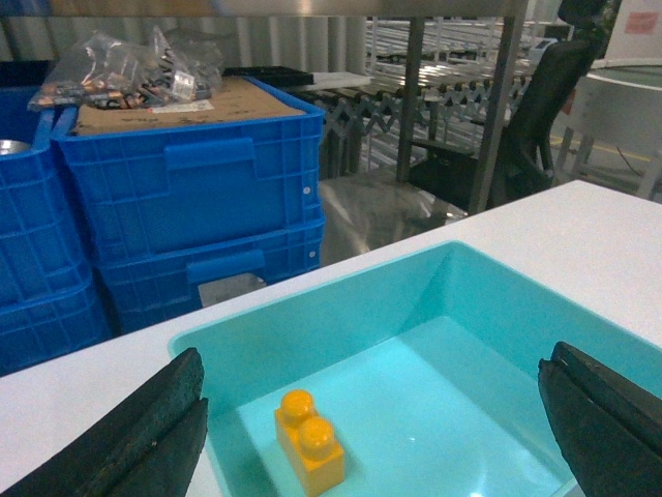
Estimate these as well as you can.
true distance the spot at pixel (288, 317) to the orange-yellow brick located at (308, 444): 11.7 cm
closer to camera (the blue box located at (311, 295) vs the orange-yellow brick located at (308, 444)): the orange-yellow brick
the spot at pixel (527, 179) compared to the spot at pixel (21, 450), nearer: the spot at pixel (21, 450)
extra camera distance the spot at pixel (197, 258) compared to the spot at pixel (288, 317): 18.6 cm
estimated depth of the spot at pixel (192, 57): 71.8 cm
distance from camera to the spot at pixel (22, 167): 40.2 cm
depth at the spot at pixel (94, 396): 40.5 cm
